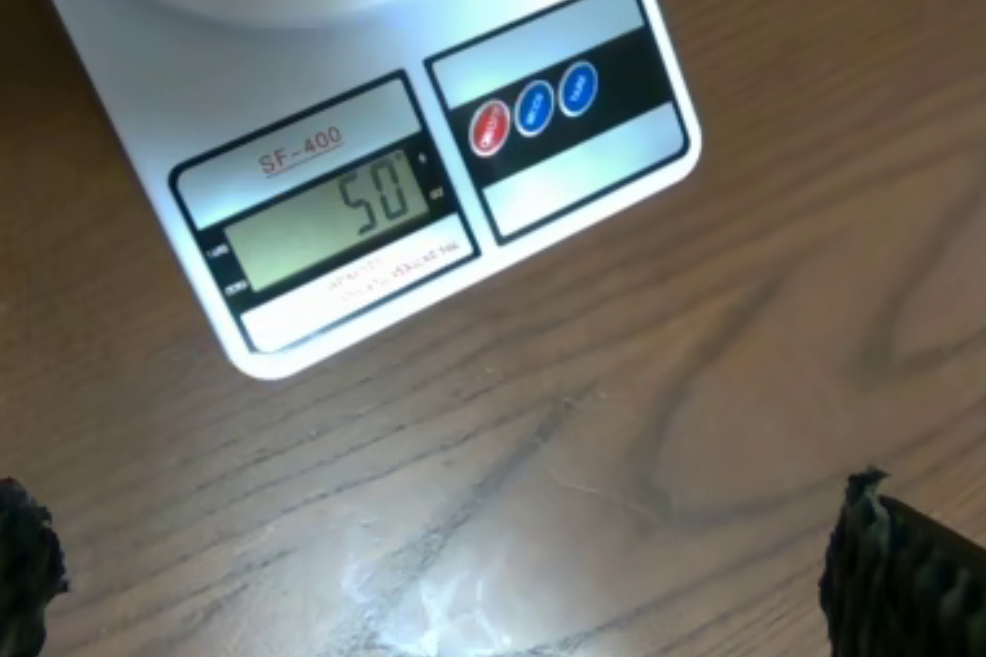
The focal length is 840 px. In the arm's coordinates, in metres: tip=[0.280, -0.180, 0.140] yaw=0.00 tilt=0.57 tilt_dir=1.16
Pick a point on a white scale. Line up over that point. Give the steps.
White scale: at (373, 153)
Going straight down, the gripper lands at: (313, 395)
Offset right in the image ≈ 0.012 m
Offset up in the image ≈ 0.066 m
Image right, in the arm's axes = (cos(yaw), sin(yaw)) = (cos(0.00), sin(0.00)) = (1.000, 0.000)
Image up, in the arm's axes = (-sin(yaw), cos(yaw)) = (0.000, 1.000)
Move = offset right × image right + offset up × image up = 0.012 × (1.000, 0.000) + 0.066 × (0.000, 1.000) = (0.012, 0.066) m
Goal = tip + move = (0.280, -0.180) + (0.012, 0.066) = (0.292, -0.114) m
Distance to move = √(0.012² + 0.066²) = 0.067 m
Lined up to begin with (within 0.02 m)? 0.067 ≥ 0.02, so no
